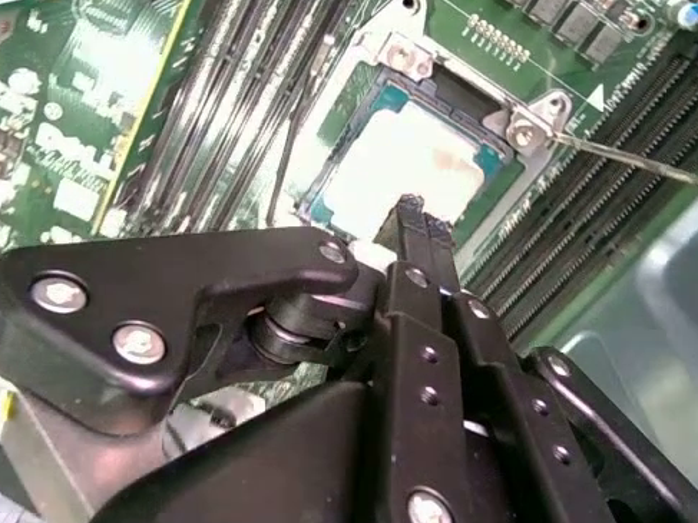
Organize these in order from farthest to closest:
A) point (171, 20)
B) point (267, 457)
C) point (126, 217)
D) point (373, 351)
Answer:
point (126, 217) → point (171, 20) → point (373, 351) → point (267, 457)

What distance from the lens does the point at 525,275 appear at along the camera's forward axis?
212 mm

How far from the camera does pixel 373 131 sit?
18.0cm

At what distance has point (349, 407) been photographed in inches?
3.20

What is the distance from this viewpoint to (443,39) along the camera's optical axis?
0.173 m

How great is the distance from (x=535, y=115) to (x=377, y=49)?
0.175 feet

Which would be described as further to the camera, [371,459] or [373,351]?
[373,351]

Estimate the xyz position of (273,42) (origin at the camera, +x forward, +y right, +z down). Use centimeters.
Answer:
(17.4, -2.3, -6.6)

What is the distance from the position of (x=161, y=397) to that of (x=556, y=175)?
0.530 ft

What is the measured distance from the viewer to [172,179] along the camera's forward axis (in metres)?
0.196

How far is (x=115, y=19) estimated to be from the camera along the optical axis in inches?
6.88

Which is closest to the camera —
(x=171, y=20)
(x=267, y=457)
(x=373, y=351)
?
(x=267, y=457)

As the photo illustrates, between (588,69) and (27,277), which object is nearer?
(27,277)

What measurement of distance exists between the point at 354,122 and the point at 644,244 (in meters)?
0.114

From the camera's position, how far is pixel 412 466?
0.217 ft

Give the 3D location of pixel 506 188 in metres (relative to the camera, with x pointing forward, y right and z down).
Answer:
(0.195, 0.054, -0.025)

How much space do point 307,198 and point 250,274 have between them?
0.105 m

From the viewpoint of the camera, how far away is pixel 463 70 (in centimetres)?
17.2

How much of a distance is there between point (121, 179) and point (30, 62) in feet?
0.169

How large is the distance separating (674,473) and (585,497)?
36 mm

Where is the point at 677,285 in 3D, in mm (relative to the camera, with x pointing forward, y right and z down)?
(189, 112, 8)

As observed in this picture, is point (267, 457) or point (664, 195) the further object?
point (664, 195)

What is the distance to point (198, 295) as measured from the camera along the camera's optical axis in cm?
8.4
